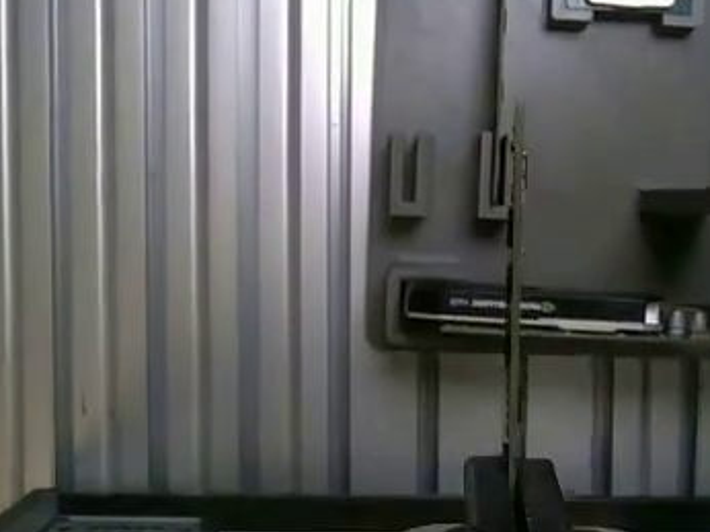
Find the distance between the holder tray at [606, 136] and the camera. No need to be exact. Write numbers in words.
thirty-four centimetres
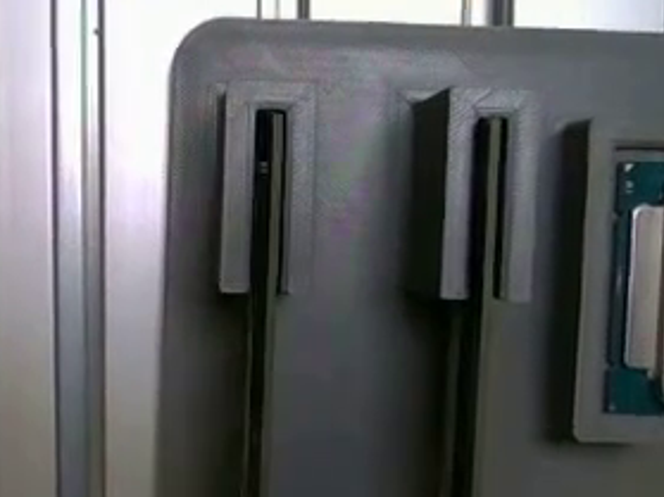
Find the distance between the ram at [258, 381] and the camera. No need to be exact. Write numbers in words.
seventeen centimetres
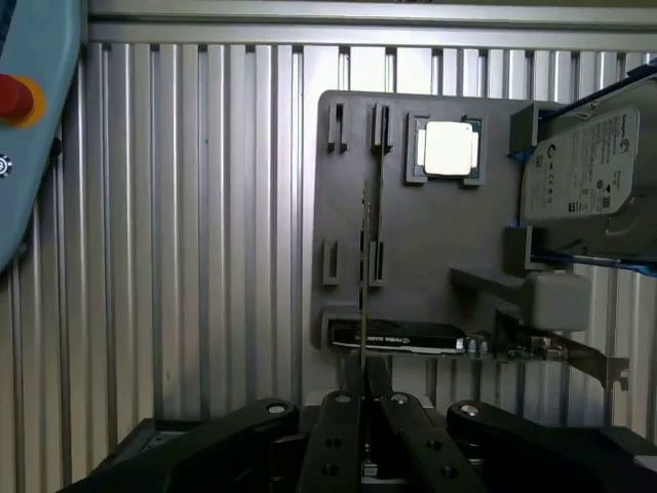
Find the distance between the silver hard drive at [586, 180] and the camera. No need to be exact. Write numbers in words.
twenty-five centimetres
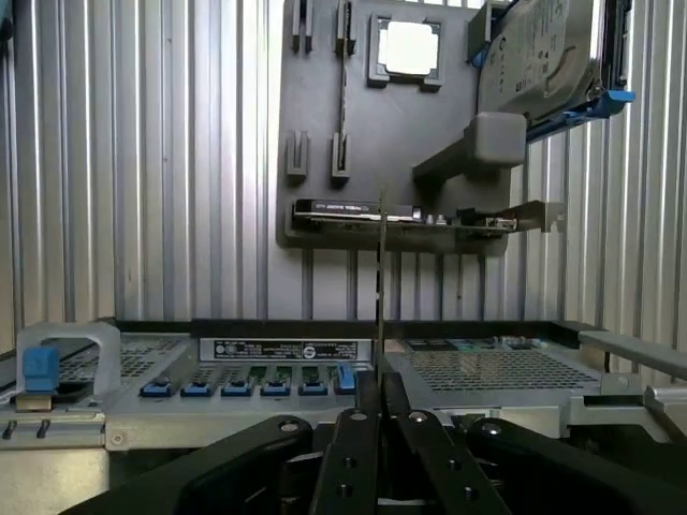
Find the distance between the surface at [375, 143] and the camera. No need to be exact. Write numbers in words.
thirty-six centimetres
